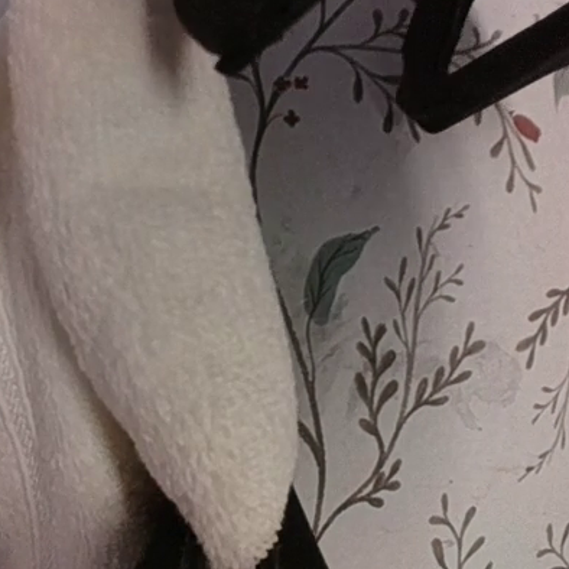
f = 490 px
The towel at (29,344) is positioned to the gripper's left.
From the hand camera's perspective, the towel at (29,344) is offset from the gripper centerline by 3.4 cm up.
